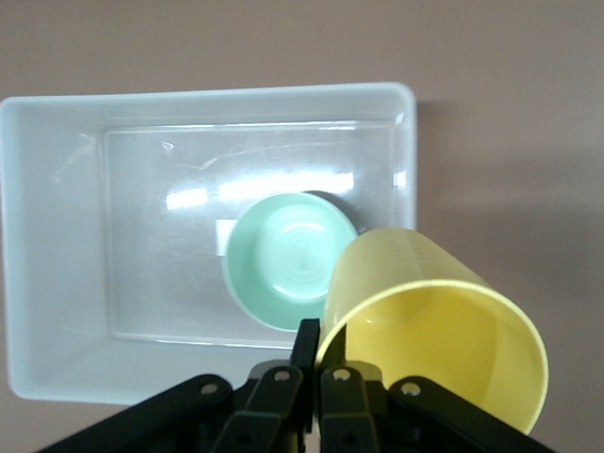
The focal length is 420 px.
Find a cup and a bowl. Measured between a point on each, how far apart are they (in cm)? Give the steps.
Cup: at (436, 333), depth ≈ 20.5 cm
Bowl: at (290, 262), depth ≈ 39.8 cm
Difference across the image ≈ 9.9 cm
Depth difference = 39.8 − 20.5 = 19.3 cm
Straight-line distance = √(difference across the image² + depth difference²) = √(9.9² + 19.3²) = 21.7 cm
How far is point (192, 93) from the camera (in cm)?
29.8
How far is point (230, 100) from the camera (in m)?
0.313
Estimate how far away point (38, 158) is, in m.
0.349
